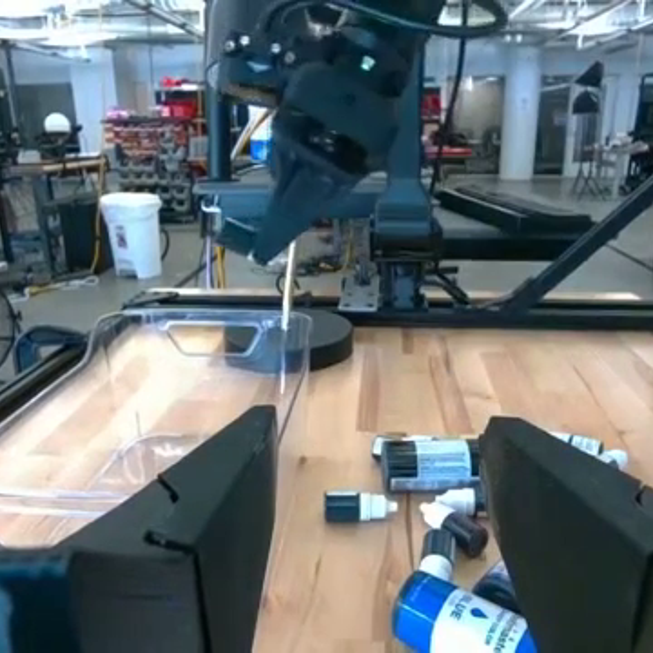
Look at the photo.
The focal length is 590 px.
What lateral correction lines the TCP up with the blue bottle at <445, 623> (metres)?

0.040 metres to the right

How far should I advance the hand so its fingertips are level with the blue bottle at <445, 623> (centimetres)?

10.4 centimetres

